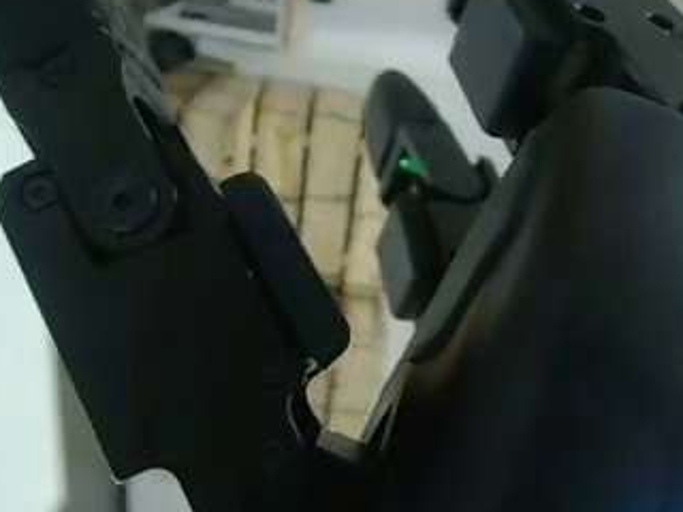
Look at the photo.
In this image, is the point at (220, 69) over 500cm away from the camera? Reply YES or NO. NO
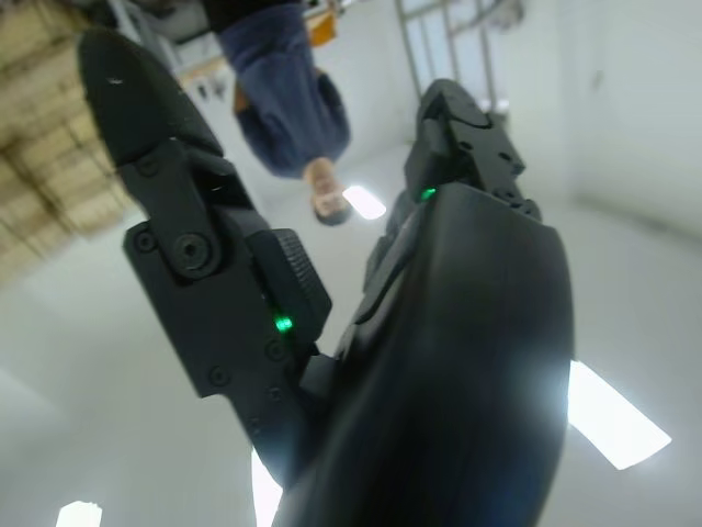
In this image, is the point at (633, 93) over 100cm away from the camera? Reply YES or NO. YES
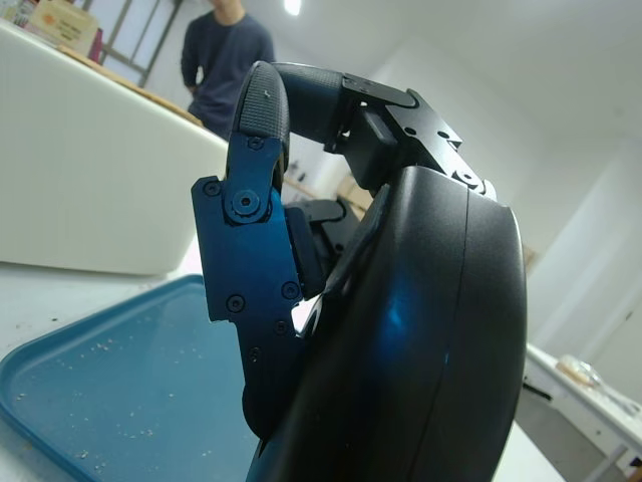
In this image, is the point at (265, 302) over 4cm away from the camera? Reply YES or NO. YES
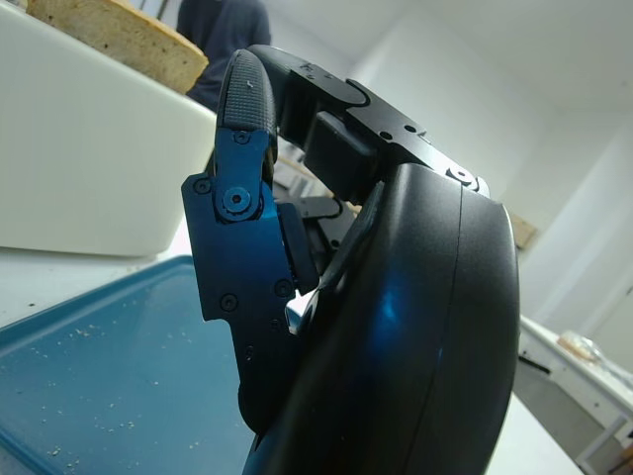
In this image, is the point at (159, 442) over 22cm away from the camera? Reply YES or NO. NO
